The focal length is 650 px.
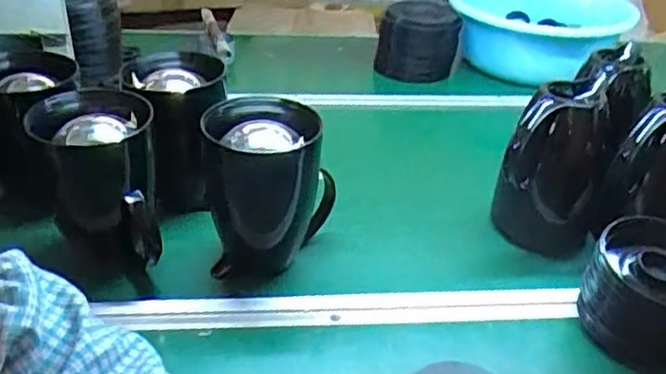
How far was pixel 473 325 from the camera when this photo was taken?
2.376 ft

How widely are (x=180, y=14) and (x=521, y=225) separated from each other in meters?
1.176

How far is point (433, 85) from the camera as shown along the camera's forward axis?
145.2cm

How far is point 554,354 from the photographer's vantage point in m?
0.691

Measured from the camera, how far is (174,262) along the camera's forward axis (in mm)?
779

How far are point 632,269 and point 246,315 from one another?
1.367 ft

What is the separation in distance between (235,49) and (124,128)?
68.3 cm

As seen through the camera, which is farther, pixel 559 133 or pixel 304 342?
pixel 559 133

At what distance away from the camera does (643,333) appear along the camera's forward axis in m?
0.687

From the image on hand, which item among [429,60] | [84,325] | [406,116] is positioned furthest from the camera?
[429,60]

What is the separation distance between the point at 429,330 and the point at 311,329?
128mm

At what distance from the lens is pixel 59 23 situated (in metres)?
1.032

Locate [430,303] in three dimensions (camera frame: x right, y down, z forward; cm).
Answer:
(11.3, 13.6, 75.0)

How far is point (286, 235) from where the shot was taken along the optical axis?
77.0 centimetres

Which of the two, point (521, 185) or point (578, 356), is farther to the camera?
point (521, 185)

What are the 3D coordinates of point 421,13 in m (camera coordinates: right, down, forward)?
(0.186, -0.364, 1.357)

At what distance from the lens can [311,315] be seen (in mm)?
723

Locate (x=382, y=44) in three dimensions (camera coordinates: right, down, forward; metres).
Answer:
(0.104, -0.303, 1.376)

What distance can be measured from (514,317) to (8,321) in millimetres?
596

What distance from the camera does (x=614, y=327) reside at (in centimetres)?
70.7

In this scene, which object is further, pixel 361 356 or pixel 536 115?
pixel 536 115

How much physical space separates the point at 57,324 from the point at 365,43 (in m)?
1.200

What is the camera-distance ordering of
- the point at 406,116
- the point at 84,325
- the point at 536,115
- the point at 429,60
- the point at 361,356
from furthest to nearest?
the point at 429,60, the point at 406,116, the point at 536,115, the point at 361,356, the point at 84,325
